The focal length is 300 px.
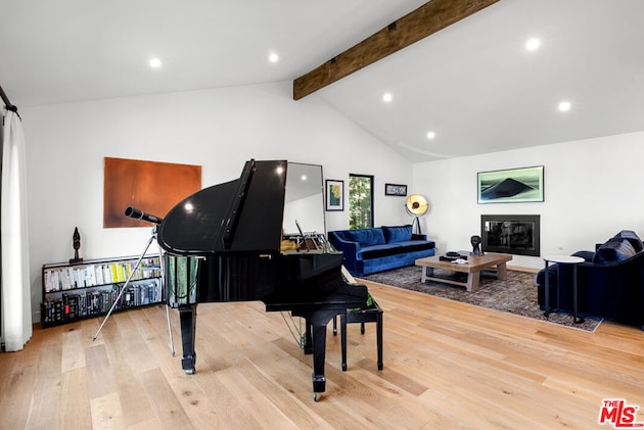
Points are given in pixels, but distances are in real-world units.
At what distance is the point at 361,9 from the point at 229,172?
3039 millimetres

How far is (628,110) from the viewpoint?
188 inches

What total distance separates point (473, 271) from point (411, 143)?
3871mm

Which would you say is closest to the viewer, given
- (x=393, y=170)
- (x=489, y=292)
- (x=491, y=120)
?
(x=489, y=292)

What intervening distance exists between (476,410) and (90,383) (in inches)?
107

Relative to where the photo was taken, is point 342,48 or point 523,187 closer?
point 342,48

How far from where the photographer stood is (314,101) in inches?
249

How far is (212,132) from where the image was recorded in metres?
4.87

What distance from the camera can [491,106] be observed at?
545 cm

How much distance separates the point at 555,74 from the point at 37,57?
6.10 m

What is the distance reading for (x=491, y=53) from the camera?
4.33 metres

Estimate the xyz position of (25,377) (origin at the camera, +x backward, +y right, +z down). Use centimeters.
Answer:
(-230, -228, 125)

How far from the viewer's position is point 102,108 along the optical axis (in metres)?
3.89

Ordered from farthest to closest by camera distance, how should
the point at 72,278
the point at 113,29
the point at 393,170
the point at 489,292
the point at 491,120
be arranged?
the point at 393,170
the point at 491,120
the point at 489,292
the point at 72,278
the point at 113,29

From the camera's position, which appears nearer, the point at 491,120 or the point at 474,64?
the point at 474,64

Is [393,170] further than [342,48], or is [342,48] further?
[393,170]

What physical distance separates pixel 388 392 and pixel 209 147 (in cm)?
425

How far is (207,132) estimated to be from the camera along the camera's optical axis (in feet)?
15.8

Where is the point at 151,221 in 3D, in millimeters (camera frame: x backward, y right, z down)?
(-2619, -1484, 53)

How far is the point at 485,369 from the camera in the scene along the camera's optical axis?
94.2 inches

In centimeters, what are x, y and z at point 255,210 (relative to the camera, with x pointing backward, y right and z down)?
(-223, -50, -3)

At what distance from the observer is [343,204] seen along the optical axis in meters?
6.75

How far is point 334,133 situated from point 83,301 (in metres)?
5.20
